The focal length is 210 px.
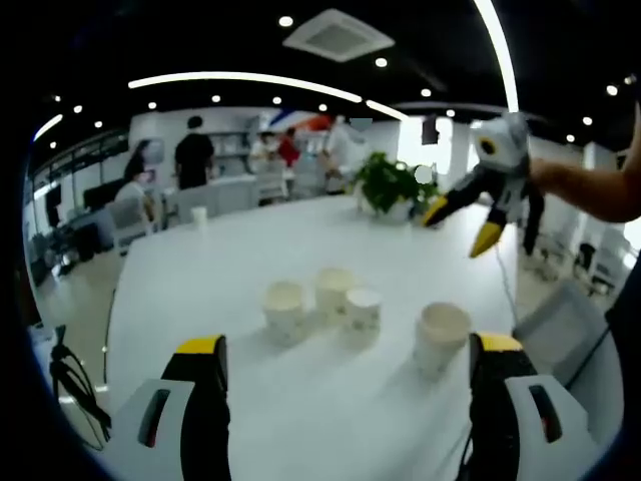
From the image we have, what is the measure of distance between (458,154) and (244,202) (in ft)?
17.09

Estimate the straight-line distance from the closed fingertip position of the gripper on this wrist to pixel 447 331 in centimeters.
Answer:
15.6

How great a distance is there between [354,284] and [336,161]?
4.877ft

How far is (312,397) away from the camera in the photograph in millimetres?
221

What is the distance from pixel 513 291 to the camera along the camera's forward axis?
431 millimetres

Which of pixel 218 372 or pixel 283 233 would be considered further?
pixel 283 233

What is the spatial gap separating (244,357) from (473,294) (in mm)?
493

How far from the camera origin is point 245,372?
0.24 meters

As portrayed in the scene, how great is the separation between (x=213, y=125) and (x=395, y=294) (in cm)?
513.1

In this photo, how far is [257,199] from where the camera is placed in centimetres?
111.2

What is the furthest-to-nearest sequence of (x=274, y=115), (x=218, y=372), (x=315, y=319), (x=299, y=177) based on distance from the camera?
(x=274, y=115) > (x=299, y=177) > (x=315, y=319) > (x=218, y=372)

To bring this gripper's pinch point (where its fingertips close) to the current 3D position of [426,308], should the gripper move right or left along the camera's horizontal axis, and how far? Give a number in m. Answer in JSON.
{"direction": "right", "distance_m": 0.108}

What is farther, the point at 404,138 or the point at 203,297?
the point at 404,138

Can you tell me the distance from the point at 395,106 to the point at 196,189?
5.24 m

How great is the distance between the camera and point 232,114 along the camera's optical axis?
3790 millimetres

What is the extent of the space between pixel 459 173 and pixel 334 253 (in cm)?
519.7

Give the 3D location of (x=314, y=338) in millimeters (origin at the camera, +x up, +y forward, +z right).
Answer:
(-149, 321, -43)

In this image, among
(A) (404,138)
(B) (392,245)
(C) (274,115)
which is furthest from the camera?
(A) (404,138)

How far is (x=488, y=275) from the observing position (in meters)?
0.52

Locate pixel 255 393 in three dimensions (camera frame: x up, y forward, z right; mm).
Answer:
(-192, 213, -112)

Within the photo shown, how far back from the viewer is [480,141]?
21.5 centimetres

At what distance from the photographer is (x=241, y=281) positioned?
0.46 m

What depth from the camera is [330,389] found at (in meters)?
0.23

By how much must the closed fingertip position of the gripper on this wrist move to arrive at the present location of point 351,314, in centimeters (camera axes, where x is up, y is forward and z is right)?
(-4.5, 16.4, 1.6)

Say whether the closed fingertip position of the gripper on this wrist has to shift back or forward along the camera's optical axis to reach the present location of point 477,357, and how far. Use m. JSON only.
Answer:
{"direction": "back", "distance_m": 0.046}

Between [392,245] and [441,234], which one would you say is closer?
[392,245]

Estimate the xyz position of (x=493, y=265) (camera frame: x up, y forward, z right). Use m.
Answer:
(-0.062, 0.573, 0.499)
